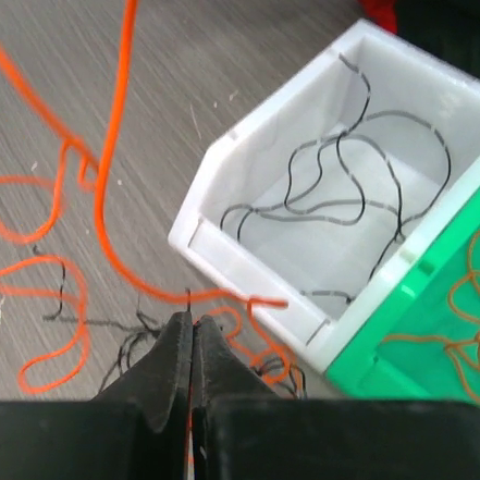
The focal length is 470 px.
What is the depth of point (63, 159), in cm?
35.8
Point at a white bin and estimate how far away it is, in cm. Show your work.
Position in the image: (303, 261)
Opposite edges: (238, 292), (435, 59)
Size in the image = √((435 − 238)² + (292 − 59)²) = 305 px
Actual size ≈ 18.2 cm
Depth = focal length × actual size / size in the image = 470 × 18.2 / 305 = 28.0 cm
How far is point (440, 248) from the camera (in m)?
0.223
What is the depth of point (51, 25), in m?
0.430
